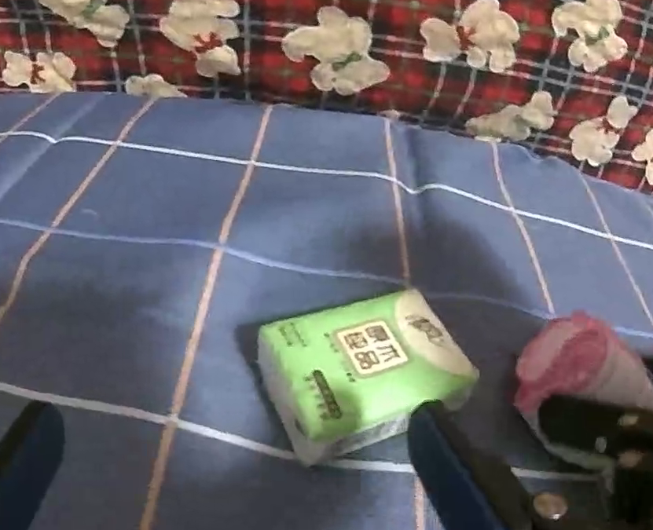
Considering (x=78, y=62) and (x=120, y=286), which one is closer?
(x=120, y=286)

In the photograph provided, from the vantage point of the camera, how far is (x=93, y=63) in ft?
1.083

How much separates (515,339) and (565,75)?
23.6 cm

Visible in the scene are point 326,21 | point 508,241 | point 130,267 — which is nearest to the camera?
point 130,267

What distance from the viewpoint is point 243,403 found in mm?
166

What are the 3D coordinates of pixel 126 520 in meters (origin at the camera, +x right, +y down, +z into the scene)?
(-0.059, 0.080, 0.125)

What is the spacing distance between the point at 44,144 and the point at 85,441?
0.732 ft

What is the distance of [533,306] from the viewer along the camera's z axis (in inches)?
9.43

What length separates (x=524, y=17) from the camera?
0.294m

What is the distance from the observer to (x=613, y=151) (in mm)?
384

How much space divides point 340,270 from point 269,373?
7.7 centimetres

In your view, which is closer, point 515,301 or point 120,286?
point 120,286

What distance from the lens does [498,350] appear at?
0.211 meters

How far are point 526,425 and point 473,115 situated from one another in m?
0.257

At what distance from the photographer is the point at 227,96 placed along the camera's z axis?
34.9cm

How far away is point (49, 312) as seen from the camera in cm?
17.6

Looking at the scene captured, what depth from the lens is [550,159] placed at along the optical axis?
376 mm

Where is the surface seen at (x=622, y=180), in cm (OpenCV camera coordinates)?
(29.7, -8.2, 40.4)

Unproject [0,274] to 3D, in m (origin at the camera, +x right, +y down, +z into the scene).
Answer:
(-0.149, 0.004, 0.185)

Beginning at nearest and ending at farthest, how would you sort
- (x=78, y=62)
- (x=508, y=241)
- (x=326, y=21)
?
1. (x=508, y=241)
2. (x=326, y=21)
3. (x=78, y=62)

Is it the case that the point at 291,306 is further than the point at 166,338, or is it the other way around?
the point at 291,306

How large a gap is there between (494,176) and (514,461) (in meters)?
0.221

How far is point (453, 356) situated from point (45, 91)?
1.268 ft
